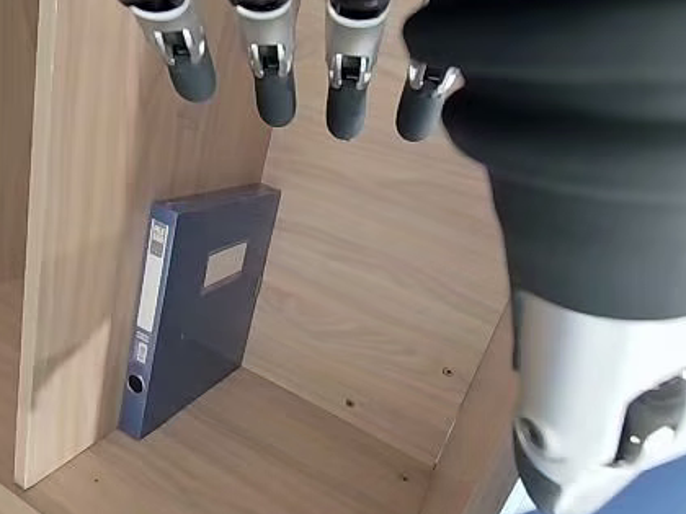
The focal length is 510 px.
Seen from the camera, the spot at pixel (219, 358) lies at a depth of 672 millimetres.
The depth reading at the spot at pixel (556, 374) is 65 millimetres.
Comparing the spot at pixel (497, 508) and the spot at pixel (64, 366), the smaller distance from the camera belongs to the spot at pixel (497, 508).
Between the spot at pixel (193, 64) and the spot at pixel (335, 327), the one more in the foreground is the spot at pixel (193, 64).
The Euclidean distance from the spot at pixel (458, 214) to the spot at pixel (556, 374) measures 561 millimetres.
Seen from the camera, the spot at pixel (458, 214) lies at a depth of 611 millimetres.
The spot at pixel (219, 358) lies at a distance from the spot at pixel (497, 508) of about 446 millimetres.
